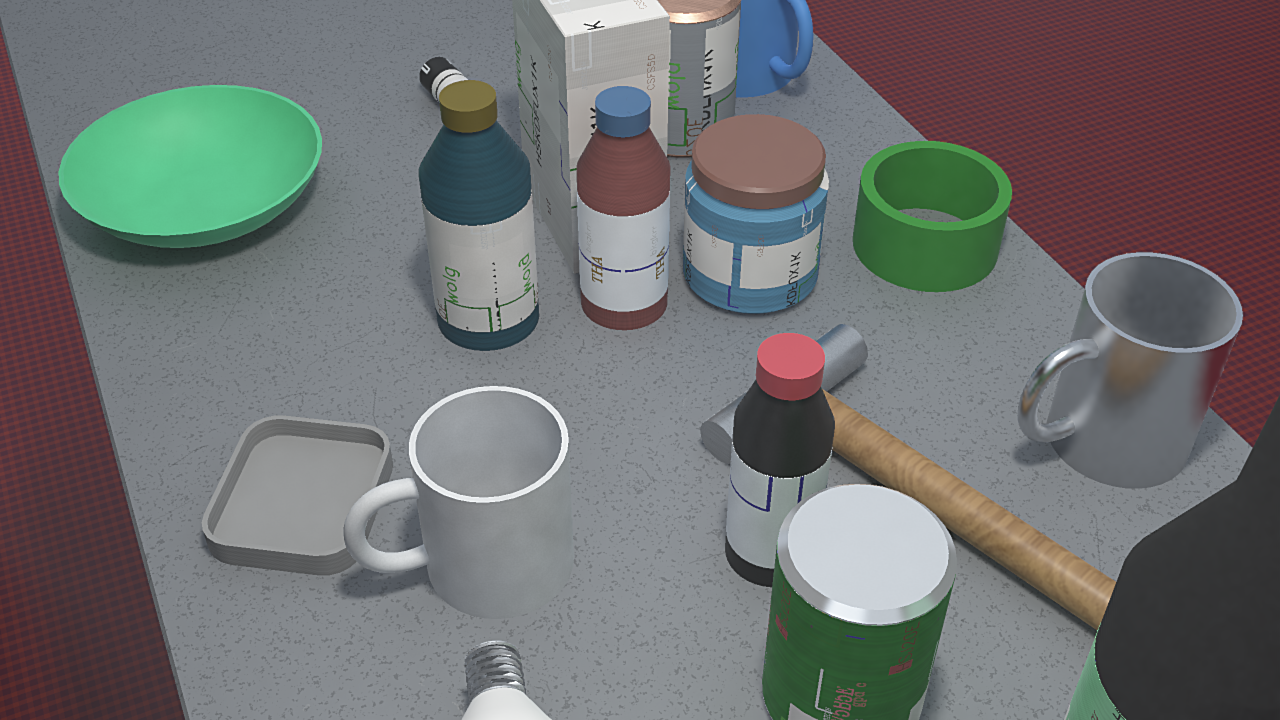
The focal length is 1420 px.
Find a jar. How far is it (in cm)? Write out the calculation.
Position in the image: (754, 213)
Edge pixels: (752, 313), (759, 114)
Apparent span = √((759 − 752)² + (313 − 114)²) = 199 px
Physical span ≈ 11.7 cm
Depth = focal length × physical span ÷ apparent span = 1420 × 11.7 ÷ 199 = 83.5 cm
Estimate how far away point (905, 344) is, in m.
0.84
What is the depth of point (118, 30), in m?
1.09
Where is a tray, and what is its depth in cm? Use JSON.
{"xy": [294, 494], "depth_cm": 74.6}
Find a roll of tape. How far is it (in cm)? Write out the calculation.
Position in the image: (936, 189)
Edge pixels: (857, 204), (1004, 228)
Apparent span = √((1004 − 857)² + (228 − 204)²) = 149 px
Physical span ≈ 8.9 cm
Depth = focal length × physical span ÷ apparent span = 1420 × 8.9 ÷ 149 = 84.8 cm
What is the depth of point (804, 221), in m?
0.81
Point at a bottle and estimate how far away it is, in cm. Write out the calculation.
Position in the image: (623, 214)
Edge pixels: (577, 208), (669, 208)
Apparent span = 669 − 577 = 92 px
Physical span ≈ 5.1 cm
Depth = focal length × physical span ÷ apparent span = 1420 × 5.1 ÷ 92 = 78.7 cm
